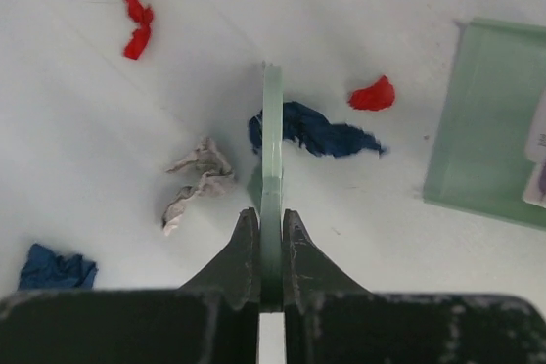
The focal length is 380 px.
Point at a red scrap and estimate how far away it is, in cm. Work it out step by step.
Position in the image: (373, 95)
Edge pixels: (354, 108), (393, 87)
Apparent size = √((393 − 354)² + (108 − 87)²) = 44 px
Physical size ≈ 3.4 cm
Distance from the camera = focal length × physical size ÷ apparent size = 380 × 3.4 ÷ 44 = 29.4 cm
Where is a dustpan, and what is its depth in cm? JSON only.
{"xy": [493, 126], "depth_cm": 30.5}
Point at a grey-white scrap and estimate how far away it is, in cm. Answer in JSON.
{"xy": [197, 185], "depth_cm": 30.2}
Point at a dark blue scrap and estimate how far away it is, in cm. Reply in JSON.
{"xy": [314, 131], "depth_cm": 29.4}
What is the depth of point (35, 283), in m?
0.308
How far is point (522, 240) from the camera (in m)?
0.323
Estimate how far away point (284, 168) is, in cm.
30.7
